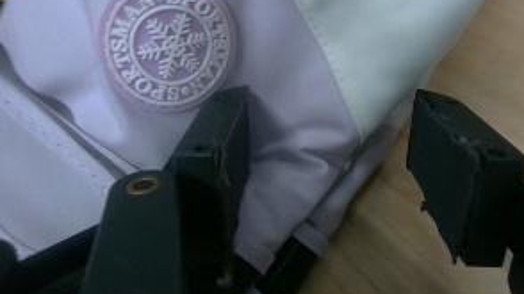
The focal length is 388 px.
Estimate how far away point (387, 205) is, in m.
0.119
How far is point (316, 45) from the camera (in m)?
0.092
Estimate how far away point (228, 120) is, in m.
0.078
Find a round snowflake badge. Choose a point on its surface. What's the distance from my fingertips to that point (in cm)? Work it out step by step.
Where the fingertips would meet: at (322, 132), depth ≈ 11.2 cm
Round snowflake badge: at (168, 39), depth ≈ 8.6 cm
Ahead = object depth - fingertip depth = 8.6 - 11.2 = -2.6 cm
Right of the fingertips ≈ -3.6 cm
Down from the fingertips ≈ -2.3 cm
Distance = √(ahead² + right² + down²) = √((-2.6)² + (-3.6)² + (-2.3)²) = 5.0 cm
